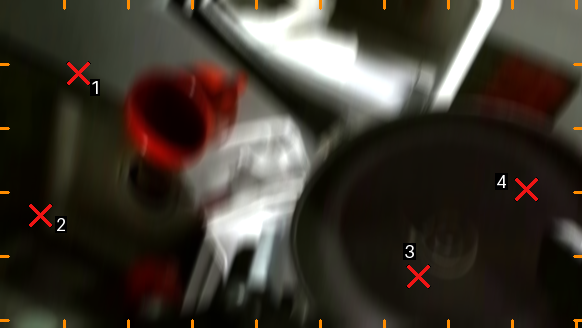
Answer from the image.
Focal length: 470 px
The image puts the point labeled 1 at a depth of 26.7 in.
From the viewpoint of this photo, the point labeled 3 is 19.7 in away.
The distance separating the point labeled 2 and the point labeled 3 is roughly 29.3 in.
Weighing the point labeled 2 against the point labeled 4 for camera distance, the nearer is the point labeled 4.
